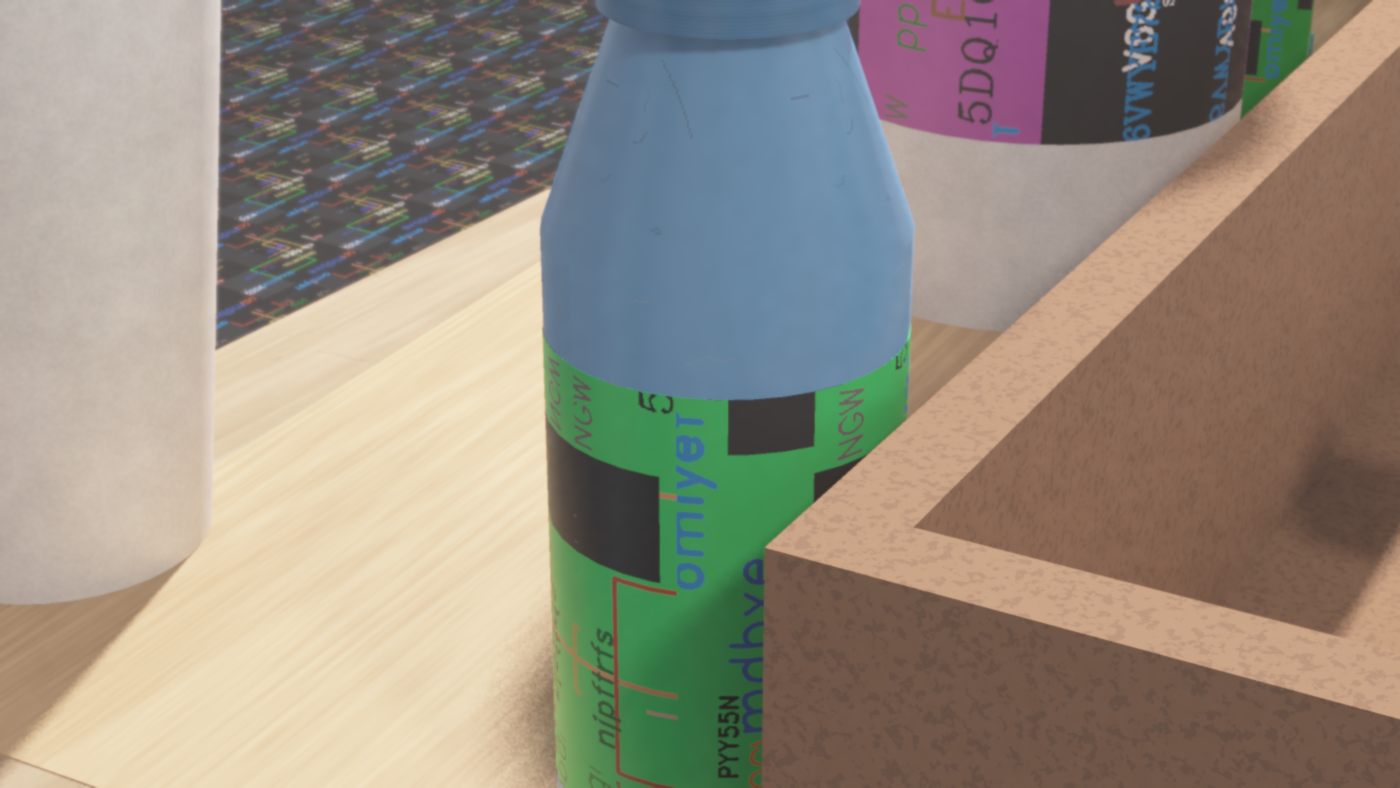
Give the depth of pixel (911, 560) relative to the camera.
23.2 cm

distance pixel (911, 560) and pixel (1109, 223)
24.2 cm

distance camera pixel (540, 104)
296.6 cm

